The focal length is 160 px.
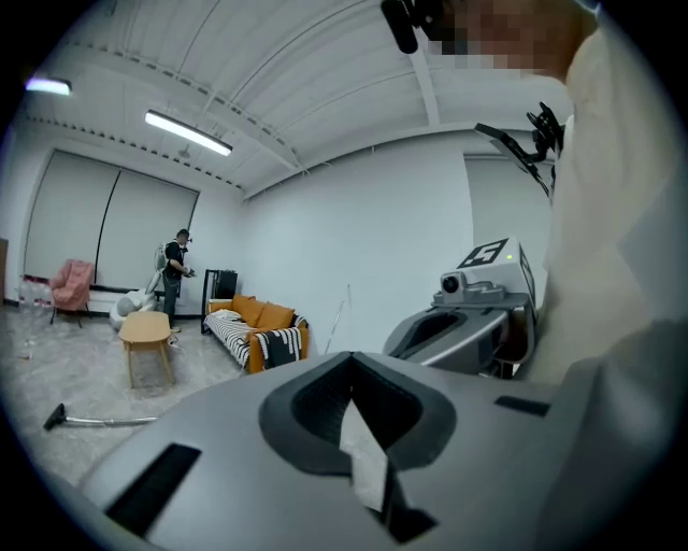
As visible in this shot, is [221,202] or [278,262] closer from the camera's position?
[278,262]

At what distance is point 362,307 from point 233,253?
3.066m

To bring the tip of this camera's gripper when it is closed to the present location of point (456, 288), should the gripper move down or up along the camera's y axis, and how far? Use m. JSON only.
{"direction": "up", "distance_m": 0.038}

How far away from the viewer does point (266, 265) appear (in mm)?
2423

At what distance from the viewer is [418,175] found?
1.383 metres

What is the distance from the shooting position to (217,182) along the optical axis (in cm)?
260.2

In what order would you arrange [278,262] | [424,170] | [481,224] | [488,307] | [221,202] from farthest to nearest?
1. [221,202]
2. [278,262]
3. [424,170]
4. [481,224]
5. [488,307]

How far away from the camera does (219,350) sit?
1.728 meters

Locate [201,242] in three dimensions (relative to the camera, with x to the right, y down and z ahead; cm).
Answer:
(-283.8, -63.3, 253.2)

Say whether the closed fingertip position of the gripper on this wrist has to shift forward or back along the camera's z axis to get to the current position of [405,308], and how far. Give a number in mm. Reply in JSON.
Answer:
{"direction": "forward", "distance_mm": 1231}

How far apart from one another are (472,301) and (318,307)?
1751 millimetres

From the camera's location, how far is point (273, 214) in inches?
98.59

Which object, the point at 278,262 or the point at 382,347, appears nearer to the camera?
the point at 382,347

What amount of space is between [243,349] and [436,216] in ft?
7.056

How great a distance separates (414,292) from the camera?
1321mm

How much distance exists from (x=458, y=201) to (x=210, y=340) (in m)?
3.472

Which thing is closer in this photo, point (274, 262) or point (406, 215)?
point (406, 215)

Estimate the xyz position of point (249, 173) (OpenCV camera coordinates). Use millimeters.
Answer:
(-1814, -1903, 2502)

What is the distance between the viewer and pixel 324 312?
1.759 meters

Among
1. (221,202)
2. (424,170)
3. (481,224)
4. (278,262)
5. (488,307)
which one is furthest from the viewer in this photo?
(221,202)

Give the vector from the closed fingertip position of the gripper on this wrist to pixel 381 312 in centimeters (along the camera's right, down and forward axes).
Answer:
(30.7, 29.1, 133.5)

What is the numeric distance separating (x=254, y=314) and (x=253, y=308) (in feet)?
0.444

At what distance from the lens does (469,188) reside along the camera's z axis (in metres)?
1.139

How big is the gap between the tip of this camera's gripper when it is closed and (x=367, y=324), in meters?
1.463

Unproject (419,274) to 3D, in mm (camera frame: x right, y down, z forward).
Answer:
(622, 0, 1312)

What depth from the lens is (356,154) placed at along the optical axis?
178.5 cm

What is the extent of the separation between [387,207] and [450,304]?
1.560 m
